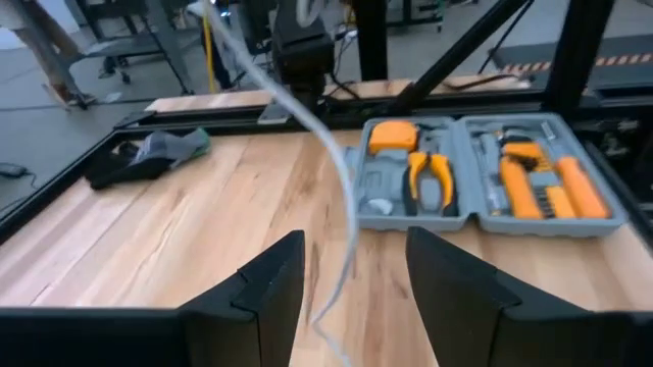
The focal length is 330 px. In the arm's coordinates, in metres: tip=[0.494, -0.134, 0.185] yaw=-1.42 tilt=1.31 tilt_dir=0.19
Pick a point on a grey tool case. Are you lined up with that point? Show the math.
Grey tool case: at (461, 143)
Where the gripper would land if lowered vertically: below the picture
Offset right in the picture ≈ 0.138 m
Offset up in the picture ≈ 0.289 m
Picture right, in the arm's axes = (cos(yaw), sin(yaw)) = (cos(-1.42), sin(-1.42)) = (0.150, -0.989)
Picture up, in the arm's axes = (-sin(yaw), cos(yaw)) = (0.989, 0.150)
Move = offset right · picture right + offset up · picture up = 0.138 · (0.150, -0.989) + 0.289 · (0.989, 0.150) = (0.307, -0.093) m
Target = tip + move = (0.494, -0.134) + (0.307, -0.093) = (0.801, -0.227) m
Distance to move = √(0.307² + (-0.093)²) = 0.321 m
Lined up (within 0.02 m)? 0.321 ≥ 0.02, so no
